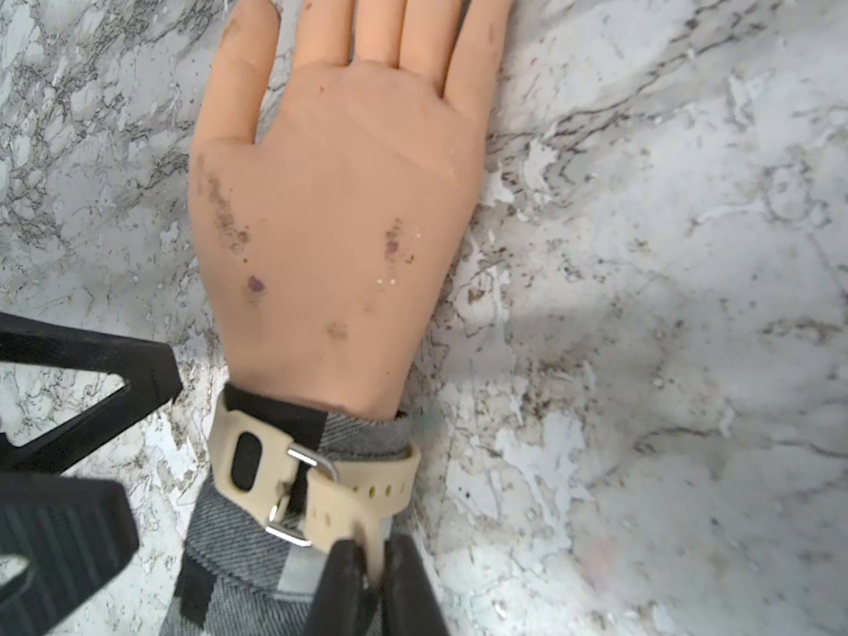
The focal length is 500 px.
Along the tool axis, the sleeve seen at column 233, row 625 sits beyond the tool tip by one centimetre.
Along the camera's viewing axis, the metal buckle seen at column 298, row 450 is twelve centimetres out.
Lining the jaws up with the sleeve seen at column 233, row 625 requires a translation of three centimetres to the left and three centimetres down.
